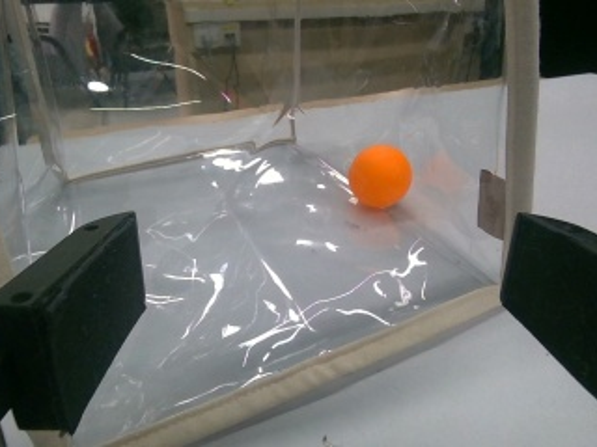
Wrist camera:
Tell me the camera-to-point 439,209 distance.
about 280 mm
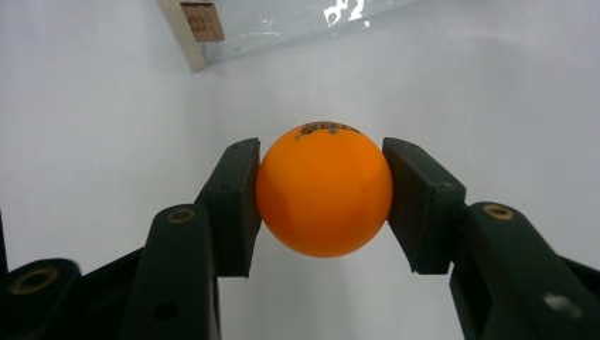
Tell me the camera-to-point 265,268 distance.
about 201 mm
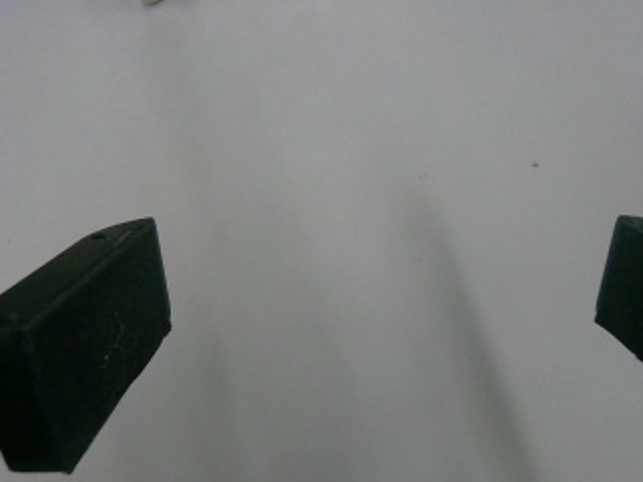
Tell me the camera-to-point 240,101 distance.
about 200 mm
